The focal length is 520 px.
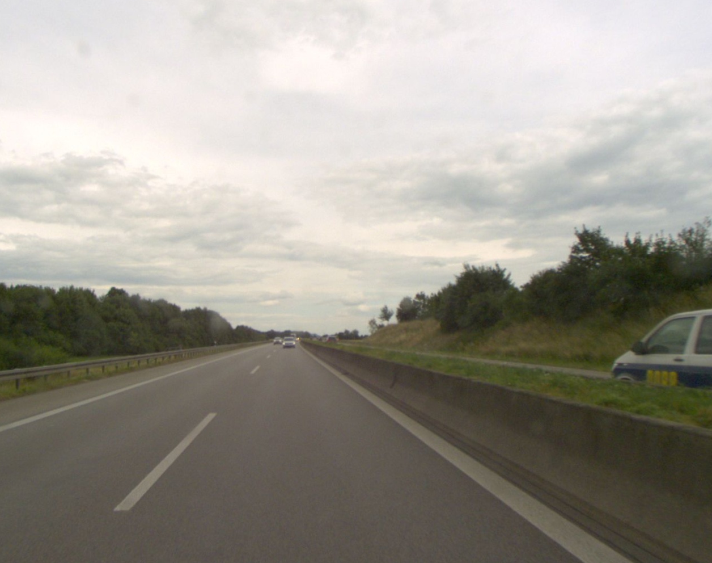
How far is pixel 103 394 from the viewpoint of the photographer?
1496 cm

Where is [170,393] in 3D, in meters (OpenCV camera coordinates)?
(-5.78, 3.44, 14.97)

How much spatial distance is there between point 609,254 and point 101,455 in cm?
4273

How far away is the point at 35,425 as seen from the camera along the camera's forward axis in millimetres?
9369

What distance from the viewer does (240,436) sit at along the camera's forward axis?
8.28m

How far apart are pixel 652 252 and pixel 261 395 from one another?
104 ft

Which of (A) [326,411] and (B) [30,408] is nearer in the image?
(A) [326,411]

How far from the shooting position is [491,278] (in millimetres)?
66169

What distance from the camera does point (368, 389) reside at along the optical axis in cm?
1527

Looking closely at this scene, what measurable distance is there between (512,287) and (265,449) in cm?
5450

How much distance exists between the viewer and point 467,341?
5903cm

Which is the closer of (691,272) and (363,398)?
(363,398)

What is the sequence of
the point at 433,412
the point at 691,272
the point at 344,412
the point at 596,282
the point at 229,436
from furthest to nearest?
the point at 596,282, the point at 691,272, the point at 344,412, the point at 433,412, the point at 229,436

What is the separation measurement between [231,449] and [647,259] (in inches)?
1429

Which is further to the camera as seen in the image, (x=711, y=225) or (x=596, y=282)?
(x=596, y=282)

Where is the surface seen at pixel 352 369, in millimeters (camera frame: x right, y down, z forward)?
(-295, 3512, 20106)

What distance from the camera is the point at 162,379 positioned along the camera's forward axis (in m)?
19.9

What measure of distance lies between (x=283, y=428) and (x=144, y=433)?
2.50 meters

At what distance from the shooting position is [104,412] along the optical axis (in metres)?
11.2

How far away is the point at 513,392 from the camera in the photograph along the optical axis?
7.60 metres

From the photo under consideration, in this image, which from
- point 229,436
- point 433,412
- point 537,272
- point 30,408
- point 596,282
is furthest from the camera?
point 537,272

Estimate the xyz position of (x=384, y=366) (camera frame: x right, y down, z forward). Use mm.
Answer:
(659, 2384, 14265)

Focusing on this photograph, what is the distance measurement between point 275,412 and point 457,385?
4.40 m
